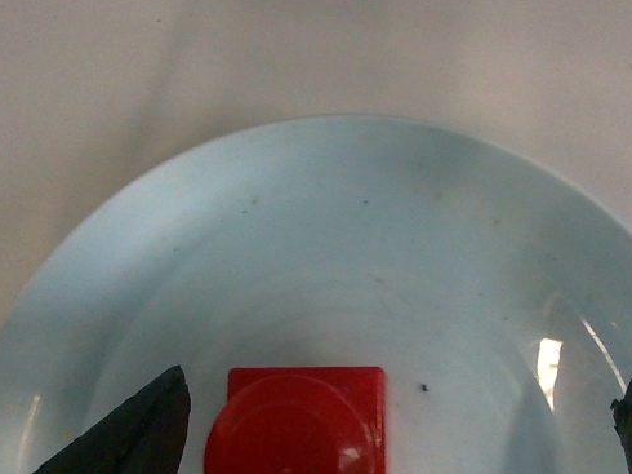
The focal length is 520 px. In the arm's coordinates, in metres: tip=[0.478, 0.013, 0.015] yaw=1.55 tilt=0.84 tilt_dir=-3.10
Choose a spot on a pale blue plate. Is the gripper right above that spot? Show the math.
Pale blue plate: pixel (450, 247)
Going straight down, the gripper lands at: (399, 399)
Gap right in the picture ≈ 0.014 m
Gap up in the picture ≈ 0.040 m
Picture right, in the arm's axes = (cos(yaw), sin(yaw)) = (cos(1.55), sin(1.55)) = (0.021, 1.000)
Picture up, in the arm's axes = (-sin(yaw), cos(yaw)) = (-1.000, 0.021)
Move = gap right × picture right + gap up × picture up = 0.014 × (0.021, 1.000) + 0.040 × (-1.000, 0.021) = (-0.040, 0.015) m
Goal = tip + move = (0.478, 0.013) + (-0.040, 0.015) = (0.438, 0.028) m
Distance to move = √((-0.040)² + 0.015²) = 0.043 m
Lined up (within 0.02 m)? 0.043 ≥ 0.02, so no
